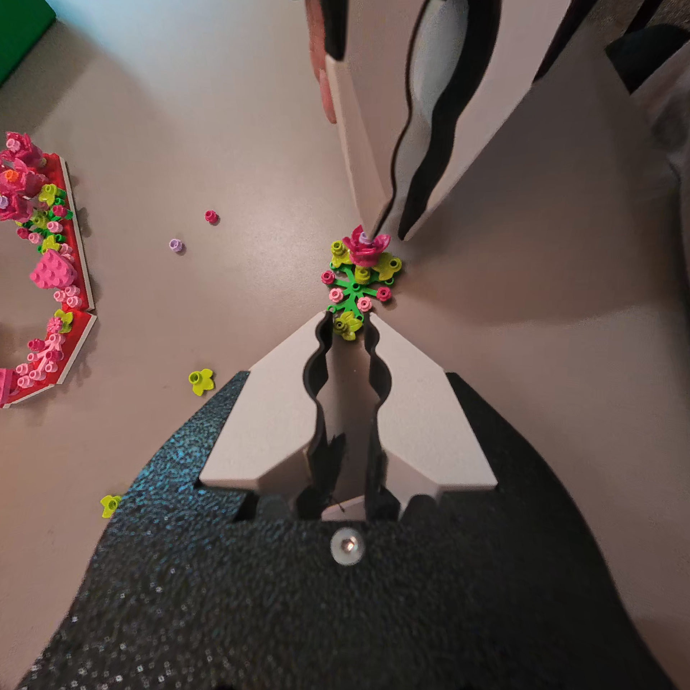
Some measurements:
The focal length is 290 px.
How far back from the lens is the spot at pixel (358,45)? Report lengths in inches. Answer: Approx. 3.0 in
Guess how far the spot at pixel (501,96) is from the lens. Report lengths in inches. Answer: Approx. 3.7 in
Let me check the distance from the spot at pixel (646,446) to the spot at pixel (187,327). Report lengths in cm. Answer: Approx. 23.6 cm
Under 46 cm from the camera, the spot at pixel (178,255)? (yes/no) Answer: Yes
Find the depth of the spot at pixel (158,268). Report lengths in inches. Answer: Approx. 7.4 in
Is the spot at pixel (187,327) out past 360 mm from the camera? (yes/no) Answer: No
